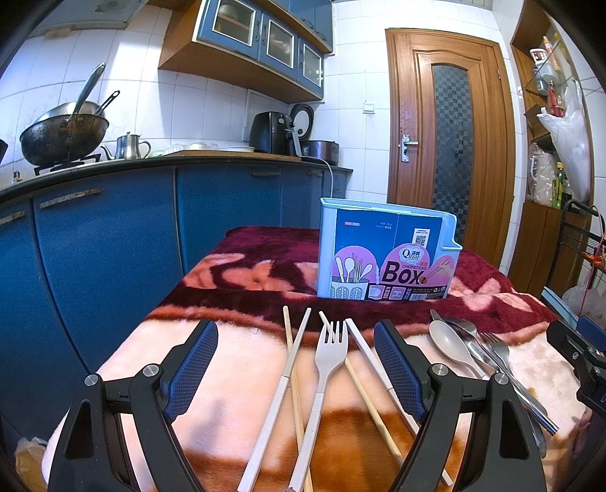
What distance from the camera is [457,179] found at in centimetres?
113.6

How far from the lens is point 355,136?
1.399 meters

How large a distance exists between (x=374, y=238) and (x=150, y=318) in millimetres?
256

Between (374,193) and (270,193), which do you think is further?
(374,193)

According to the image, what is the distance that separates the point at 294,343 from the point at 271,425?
0.079 metres

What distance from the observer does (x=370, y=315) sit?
235 millimetres

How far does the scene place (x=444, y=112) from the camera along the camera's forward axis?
102.7 cm

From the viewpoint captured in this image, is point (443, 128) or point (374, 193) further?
point (374, 193)

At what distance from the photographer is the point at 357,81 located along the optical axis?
123.9 cm

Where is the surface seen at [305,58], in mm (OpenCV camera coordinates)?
(48, -1293, 1094)

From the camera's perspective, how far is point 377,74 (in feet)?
3.789

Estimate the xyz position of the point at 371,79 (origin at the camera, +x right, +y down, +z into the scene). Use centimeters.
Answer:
(50.2, -122.5, 118.7)

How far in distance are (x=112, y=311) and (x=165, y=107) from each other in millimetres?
939

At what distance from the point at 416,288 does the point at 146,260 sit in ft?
1.875

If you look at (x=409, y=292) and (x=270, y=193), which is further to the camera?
(x=270, y=193)

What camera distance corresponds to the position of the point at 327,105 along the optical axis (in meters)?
1.411

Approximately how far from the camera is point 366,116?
1.314m

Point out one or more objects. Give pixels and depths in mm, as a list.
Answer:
- pale plastic fork [328,360]: 168 mm
- blanket-covered counter [235,352]: 179 mm
